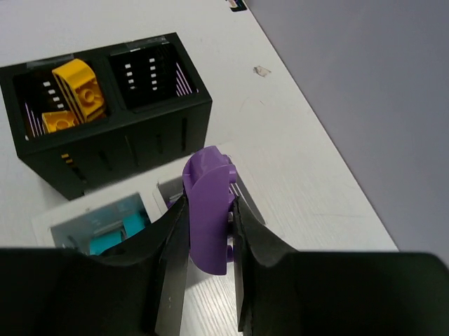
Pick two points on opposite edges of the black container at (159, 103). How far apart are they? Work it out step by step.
True size ≈ 18.6 cm
Edge pixels: (13, 138), (207, 92)
Size in pixels = sqrt((207 - 13)^2 + (138 - 92)^2) = 199 px
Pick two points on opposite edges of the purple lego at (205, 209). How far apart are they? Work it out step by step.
True size ≈ 6.5 cm
Edge pixels: (200, 269), (212, 146)
Size in pixels = sqrt((212 - 200)^2 + (269 - 146)^2) = 124 px
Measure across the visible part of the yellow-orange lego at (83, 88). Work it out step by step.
True size ≈ 3.5 cm
Edge pixels: (65, 98), (97, 82)
Size in pixels = sqrt((97 - 65)^2 + (98 - 82)^2) = 36 px
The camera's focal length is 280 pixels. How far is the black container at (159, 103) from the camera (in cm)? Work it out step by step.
Distance = focal length * true size / size in pixels = 280 * 18.6 / 199 = 26.2 cm
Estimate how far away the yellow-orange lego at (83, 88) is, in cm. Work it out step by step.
Distance = focal length * true size / size in pixels = 280 * 3.5 / 36 = 27.2 cm
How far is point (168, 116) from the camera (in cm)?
28.3
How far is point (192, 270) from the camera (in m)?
0.223
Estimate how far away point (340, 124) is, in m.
0.436
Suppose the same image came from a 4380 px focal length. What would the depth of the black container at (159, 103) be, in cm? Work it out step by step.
Distance = focal length * true size / size in pixels = 4380 * 18.6 / 199 = 409.4 cm
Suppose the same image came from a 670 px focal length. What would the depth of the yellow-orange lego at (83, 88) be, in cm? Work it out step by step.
Distance = focal length * true size / size in pixels = 670 * 3.5 / 36 = 65.1 cm
